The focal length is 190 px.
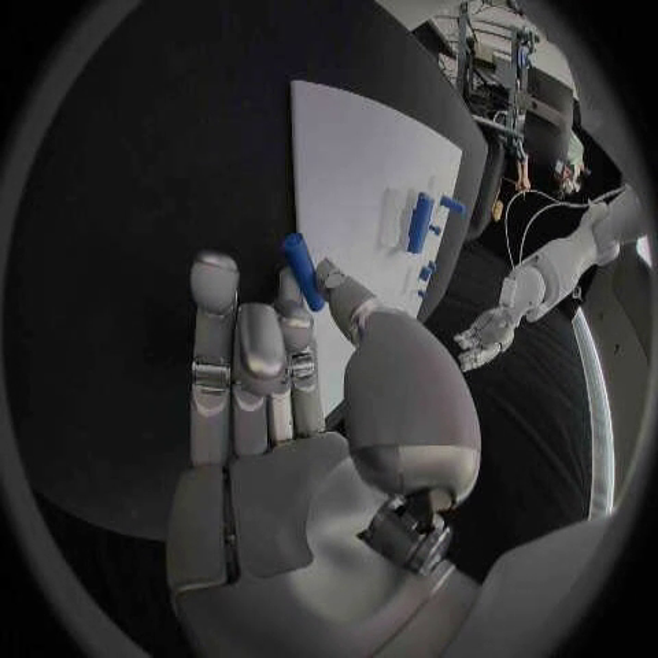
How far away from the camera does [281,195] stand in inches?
4.32

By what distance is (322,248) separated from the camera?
0.491 feet

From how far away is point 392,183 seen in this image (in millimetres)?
161

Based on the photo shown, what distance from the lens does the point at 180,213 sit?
75 mm

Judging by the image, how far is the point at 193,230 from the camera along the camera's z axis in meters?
0.085

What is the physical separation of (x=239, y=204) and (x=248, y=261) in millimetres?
32

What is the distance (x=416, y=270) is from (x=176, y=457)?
424 millimetres

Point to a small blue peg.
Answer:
(302, 269)

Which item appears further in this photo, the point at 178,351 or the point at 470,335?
the point at 470,335

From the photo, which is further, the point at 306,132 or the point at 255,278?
the point at 255,278

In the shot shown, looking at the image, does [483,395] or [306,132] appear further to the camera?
[483,395]

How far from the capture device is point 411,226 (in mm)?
192

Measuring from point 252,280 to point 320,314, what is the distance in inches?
3.07

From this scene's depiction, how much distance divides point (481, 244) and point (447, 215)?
9.949 feet

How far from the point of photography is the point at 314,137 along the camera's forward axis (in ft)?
0.315

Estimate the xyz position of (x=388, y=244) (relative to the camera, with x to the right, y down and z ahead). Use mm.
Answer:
(77, -80, 202)

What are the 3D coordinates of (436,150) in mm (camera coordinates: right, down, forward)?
(154, -196, 179)

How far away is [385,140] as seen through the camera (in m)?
0.128
